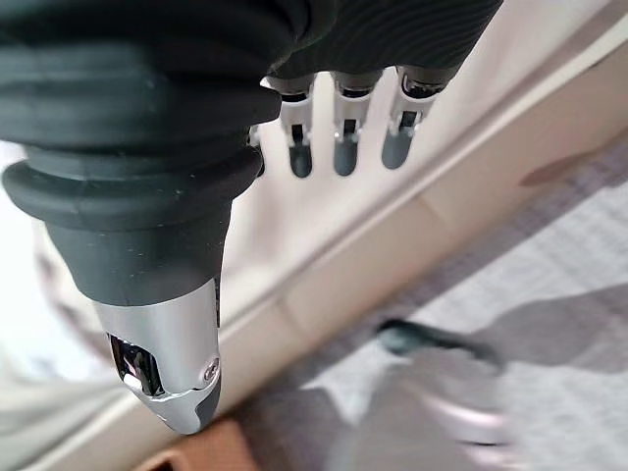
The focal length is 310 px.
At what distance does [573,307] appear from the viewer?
1.644ft

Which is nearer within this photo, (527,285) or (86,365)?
(86,365)

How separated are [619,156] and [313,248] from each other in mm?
582

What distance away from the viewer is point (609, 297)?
488 mm

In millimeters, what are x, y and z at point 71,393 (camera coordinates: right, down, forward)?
(-260, 163, 353)

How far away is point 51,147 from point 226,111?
0.026m

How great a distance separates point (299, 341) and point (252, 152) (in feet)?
1.160

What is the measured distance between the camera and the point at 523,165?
1.113 ft

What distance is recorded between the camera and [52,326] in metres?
0.291

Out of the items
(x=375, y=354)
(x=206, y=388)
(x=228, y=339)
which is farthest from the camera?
(x=375, y=354)

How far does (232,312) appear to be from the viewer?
1.193ft

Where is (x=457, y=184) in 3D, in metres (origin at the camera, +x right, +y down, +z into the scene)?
(0.179, -0.074, 0.350)

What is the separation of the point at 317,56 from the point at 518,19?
0.256 m

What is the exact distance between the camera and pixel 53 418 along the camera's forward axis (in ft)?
1.239

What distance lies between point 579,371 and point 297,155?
1.955 ft

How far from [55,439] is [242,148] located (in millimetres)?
569

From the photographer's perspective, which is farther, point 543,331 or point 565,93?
point 543,331

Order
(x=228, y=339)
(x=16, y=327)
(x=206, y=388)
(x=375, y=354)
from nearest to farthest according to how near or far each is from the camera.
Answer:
1. (x=206, y=388)
2. (x=16, y=327)
3. (x=228, y=339)
4. (x=375, y=354)

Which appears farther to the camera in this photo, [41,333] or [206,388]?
[41,333]

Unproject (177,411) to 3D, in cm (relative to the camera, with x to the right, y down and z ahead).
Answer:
(-3.0, 3.9, 7.6)

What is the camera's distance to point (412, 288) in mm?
580

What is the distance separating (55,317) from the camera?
0.942ft

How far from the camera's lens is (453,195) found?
35.1cm
